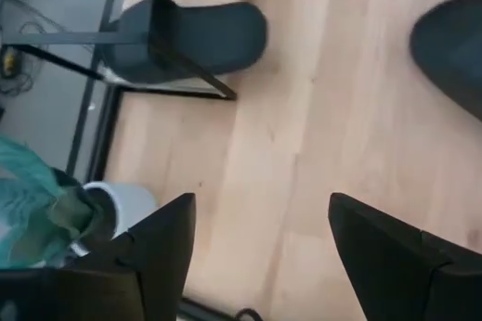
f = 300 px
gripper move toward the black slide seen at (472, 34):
20.1cm right; 6.8cm up; 19.5cm forward
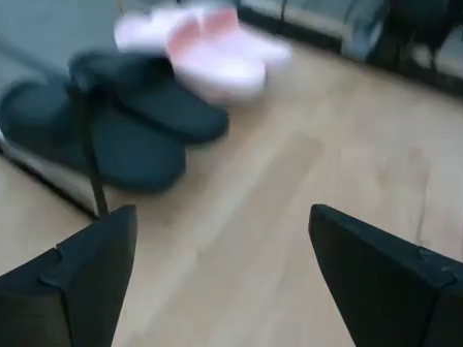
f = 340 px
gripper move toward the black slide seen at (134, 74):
8.6cm left; 1.9cm up; 32.6cm forward
